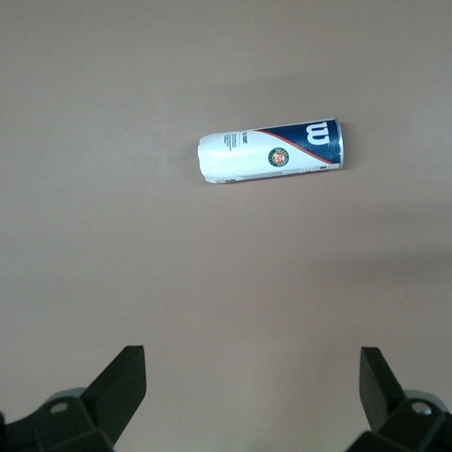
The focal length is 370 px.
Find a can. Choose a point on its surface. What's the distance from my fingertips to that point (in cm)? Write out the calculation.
Where the fingertips would meet: pixel (253, 368), depth ≈ 16.4 cm
Can: pixel (298, 148), depth ≈ 52.0 cm
Ahead = object depth - fingertip depth = 52.0 - 16.4 = 35.6 cm
Right of the fingertips ≈ 4.3 cm
Down from the fingertips ≈ -17.9 cm
Distance = √(ahead² + right² + down²) = √(35.6² + 4.3² + (-17.9)²) = 40.1 cm
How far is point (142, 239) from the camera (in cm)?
62.4
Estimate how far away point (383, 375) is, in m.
0.12
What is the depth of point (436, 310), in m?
0.62
